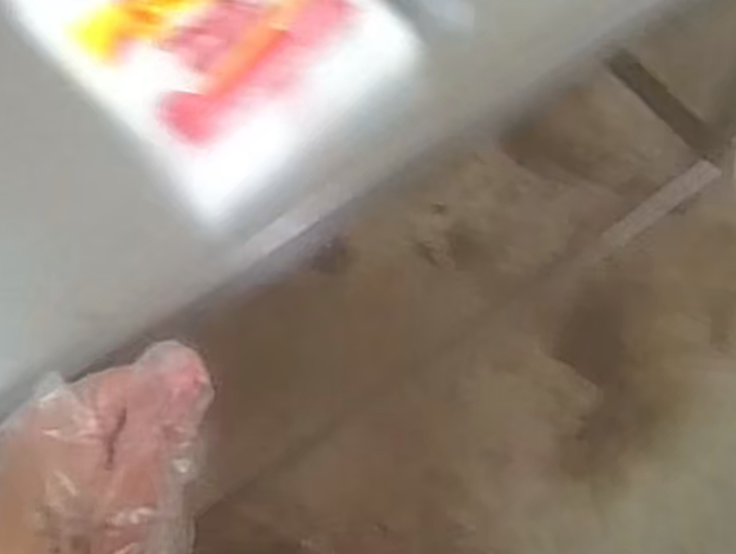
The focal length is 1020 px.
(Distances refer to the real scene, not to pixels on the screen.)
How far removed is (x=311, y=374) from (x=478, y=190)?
0.369 metres

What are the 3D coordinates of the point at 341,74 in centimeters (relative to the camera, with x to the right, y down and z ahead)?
(-1.5, -11.8, 58.8)

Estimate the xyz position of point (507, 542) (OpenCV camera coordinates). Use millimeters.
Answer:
(178, 341, 1341)

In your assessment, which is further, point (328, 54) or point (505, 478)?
point (505, 478)

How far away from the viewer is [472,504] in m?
1.350

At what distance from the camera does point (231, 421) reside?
134.1 cm

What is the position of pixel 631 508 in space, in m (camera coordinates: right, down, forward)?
(0.341, 0.301, 1.363)

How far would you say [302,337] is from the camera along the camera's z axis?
1389 millimetres

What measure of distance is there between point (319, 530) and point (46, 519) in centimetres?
100.7

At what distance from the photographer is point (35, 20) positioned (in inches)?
22.19

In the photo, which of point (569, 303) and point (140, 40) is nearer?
point (140, 40)

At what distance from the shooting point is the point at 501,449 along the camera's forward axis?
1.371 meters

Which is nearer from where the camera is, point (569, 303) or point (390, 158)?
point (390, 158)

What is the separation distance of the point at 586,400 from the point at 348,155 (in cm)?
90.7

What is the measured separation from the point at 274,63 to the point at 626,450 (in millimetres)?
949

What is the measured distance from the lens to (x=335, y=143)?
57.5 cm

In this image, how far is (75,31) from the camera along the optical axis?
571 millimetres

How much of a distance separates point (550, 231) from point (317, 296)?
338mm

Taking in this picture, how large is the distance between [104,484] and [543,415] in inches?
42.70

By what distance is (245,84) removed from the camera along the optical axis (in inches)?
22.89

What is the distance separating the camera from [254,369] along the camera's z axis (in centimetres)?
136.5
